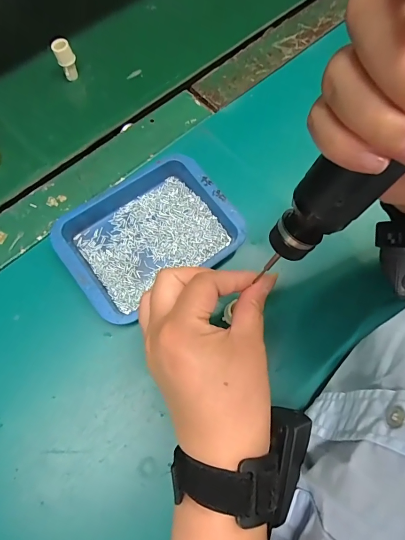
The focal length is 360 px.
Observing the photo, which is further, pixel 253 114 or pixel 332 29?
pixel 332 29

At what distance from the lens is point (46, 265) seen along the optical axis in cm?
33.8

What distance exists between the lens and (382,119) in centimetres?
12.6

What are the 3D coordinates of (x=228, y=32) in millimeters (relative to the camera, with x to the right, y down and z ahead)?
(38, -343, 515)

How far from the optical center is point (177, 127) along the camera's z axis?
1.310ft

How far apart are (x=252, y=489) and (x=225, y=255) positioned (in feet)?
0.631

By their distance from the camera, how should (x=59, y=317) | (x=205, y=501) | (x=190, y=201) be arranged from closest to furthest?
(x=205, y=501) → (x=59, y=317) → (x=190, y=201)

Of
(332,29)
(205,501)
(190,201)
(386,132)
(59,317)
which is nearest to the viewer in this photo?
(386,132)

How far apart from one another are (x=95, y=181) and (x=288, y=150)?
215mm

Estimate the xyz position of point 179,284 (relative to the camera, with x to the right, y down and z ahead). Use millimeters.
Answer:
(-15, 10, 230)

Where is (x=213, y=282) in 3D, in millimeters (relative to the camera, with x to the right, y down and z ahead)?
(7, 8, 220)

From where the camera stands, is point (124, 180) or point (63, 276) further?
point (124, 180)

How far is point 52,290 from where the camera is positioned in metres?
0.332

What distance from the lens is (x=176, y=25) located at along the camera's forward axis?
1.602 ft

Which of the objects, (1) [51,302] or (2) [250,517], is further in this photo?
(1) [51,302]

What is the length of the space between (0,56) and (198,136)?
52.5 centimetres

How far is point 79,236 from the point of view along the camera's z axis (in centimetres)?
34.7

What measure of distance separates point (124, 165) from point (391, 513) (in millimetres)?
352

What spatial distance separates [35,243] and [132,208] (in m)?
0.099

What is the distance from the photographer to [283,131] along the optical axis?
41.1 centimetres

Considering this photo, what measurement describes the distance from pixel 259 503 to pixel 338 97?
20.2 centimetres

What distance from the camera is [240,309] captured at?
0.234 m

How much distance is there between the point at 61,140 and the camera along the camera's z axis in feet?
1.300
